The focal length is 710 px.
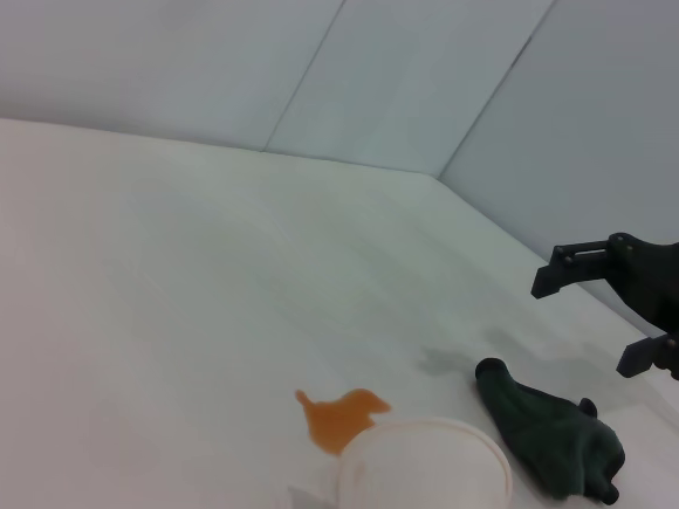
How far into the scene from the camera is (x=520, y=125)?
3.081 ft

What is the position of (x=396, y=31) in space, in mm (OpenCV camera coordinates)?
(57, -224, 714)

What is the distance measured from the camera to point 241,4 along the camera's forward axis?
554 millimetres

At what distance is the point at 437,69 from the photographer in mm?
817

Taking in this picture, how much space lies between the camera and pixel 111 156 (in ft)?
1.633

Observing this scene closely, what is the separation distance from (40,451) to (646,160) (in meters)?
0.779

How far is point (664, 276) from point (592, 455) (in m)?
0.124

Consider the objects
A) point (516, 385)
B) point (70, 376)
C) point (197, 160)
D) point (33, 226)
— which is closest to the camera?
point (70, 376)

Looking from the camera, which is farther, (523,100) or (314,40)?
(523,100)

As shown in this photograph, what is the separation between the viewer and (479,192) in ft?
3.195

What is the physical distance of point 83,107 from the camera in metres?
0.516

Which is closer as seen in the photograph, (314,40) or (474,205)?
(314,40)

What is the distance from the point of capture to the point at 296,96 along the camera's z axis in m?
0.672

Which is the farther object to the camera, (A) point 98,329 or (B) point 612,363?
(B) point 612,363

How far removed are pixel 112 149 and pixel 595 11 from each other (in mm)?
642

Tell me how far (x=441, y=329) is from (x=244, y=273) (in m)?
0.176

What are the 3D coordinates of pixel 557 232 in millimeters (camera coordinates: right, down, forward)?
(279, -29, 916)

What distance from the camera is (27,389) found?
0.920ft

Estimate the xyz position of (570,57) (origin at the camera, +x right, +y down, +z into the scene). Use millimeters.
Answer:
(289, -246, 899)

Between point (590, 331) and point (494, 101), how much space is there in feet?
1.162

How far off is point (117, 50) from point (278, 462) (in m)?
0.326

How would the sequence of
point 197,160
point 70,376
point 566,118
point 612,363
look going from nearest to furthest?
1. point 70,376
2. point 197,160
3. point 612,363
4. point 566,118

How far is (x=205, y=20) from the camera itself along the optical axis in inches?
21.26
